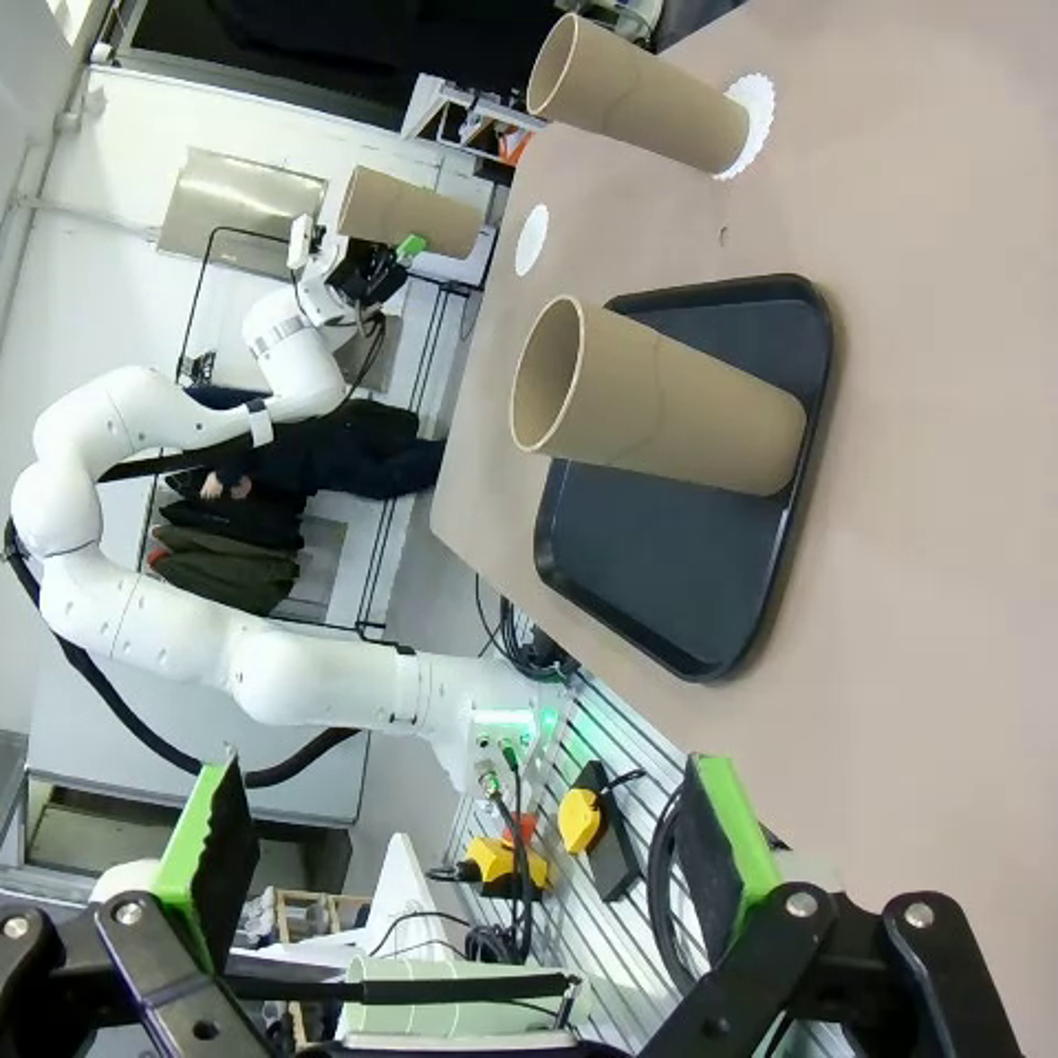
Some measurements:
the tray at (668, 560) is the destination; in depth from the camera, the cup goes farther
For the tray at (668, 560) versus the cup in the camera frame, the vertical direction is down.
